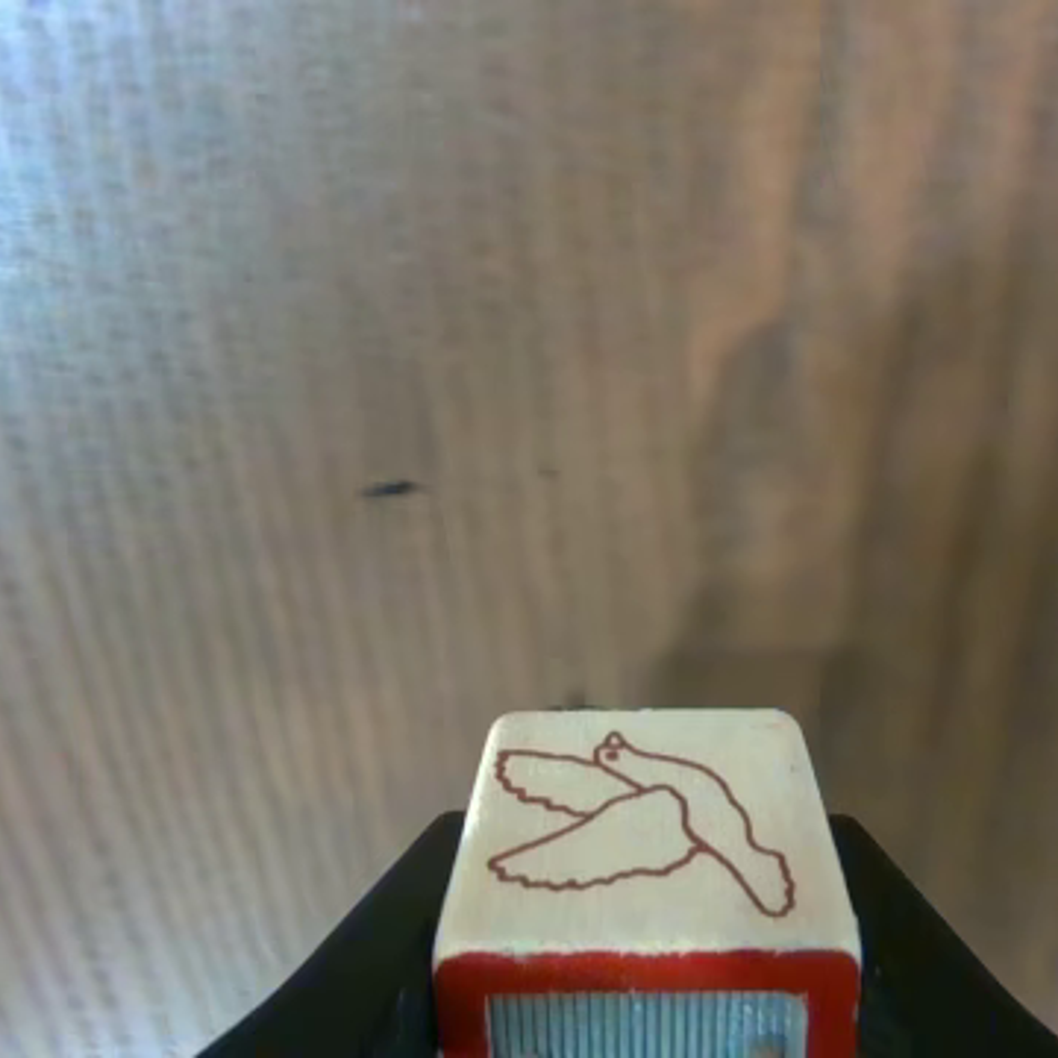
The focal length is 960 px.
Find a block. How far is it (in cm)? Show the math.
Location: (648, 936)
Opposite edges: (451, 884), (844, 884)
Span in pixels = 844 - 451 = 393 px
Actual span: about 2.9 cm
Depth = focal length * actual span / span in pixels = 960 * 2.9 / 393 = 7.1 cm
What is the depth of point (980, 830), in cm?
14.4
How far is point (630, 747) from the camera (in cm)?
8.5
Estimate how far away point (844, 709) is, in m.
0.133
